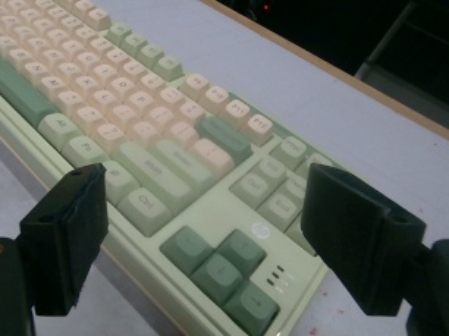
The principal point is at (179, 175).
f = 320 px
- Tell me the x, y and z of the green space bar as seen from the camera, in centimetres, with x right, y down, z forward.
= -10.0, -5.3, 19.3
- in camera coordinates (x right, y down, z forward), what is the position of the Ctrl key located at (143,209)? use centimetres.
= -1.8, 1.6, 15.4
